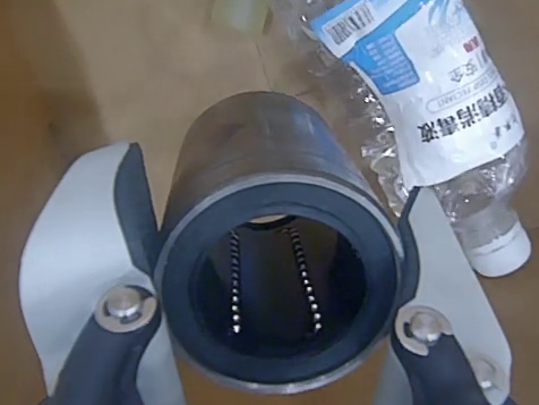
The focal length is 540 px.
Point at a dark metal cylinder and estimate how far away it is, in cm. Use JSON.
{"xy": [277, 271], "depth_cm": 12.4}
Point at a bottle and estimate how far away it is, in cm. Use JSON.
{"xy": [409, 84], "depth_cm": 22.0}
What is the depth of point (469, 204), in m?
0.237
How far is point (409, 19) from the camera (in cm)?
20.8
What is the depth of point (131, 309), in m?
0.090
